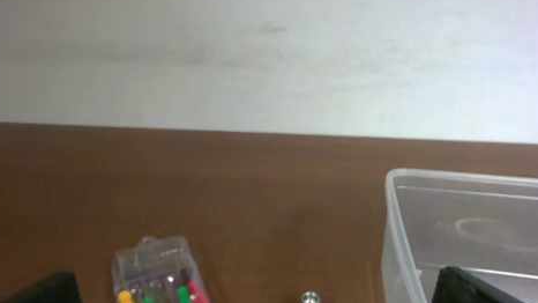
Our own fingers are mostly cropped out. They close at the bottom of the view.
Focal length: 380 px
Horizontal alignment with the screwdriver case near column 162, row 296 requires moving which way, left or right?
Left for the screwdriver case near column 162, row 296.
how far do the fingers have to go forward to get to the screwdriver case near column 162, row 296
16.6 cm or so.
